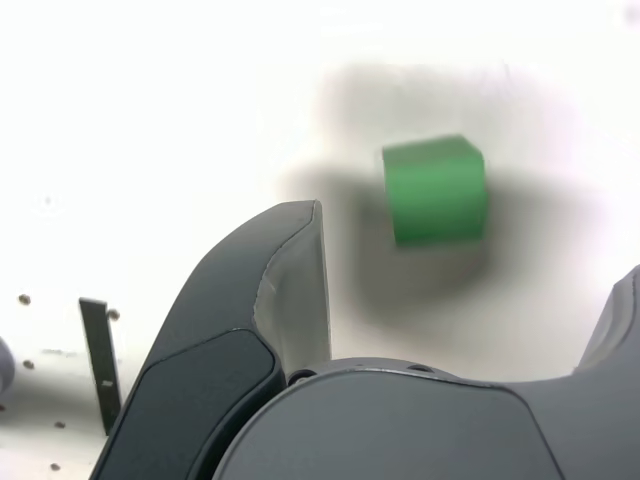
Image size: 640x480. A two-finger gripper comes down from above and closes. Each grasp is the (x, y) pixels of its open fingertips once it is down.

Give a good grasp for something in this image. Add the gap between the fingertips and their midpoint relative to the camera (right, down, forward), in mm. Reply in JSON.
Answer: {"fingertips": [[363, 191], [493, 176]], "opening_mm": 64, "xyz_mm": [56, -29, 197]}

